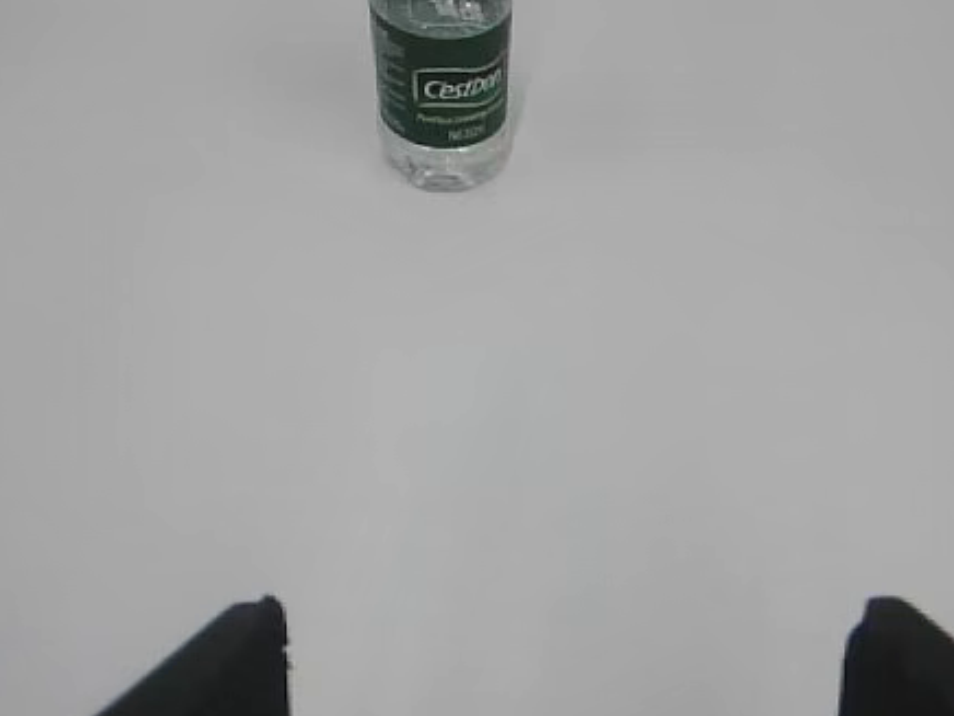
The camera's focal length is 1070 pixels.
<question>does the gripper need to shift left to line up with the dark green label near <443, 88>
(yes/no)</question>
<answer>Yes.</answer>
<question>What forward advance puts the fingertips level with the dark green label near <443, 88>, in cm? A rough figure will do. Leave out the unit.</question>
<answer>36</answer>
